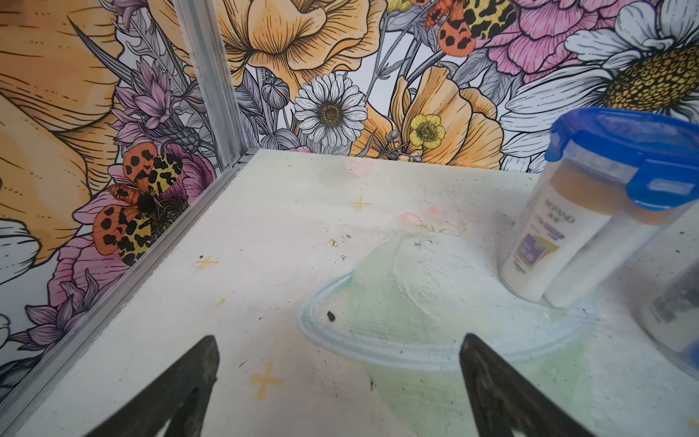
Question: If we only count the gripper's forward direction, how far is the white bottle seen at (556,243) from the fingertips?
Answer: 9.3 centimetres

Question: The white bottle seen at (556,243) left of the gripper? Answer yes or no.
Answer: no

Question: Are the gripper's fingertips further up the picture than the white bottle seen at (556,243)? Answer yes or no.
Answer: no

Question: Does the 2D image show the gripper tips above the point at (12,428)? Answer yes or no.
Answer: yes

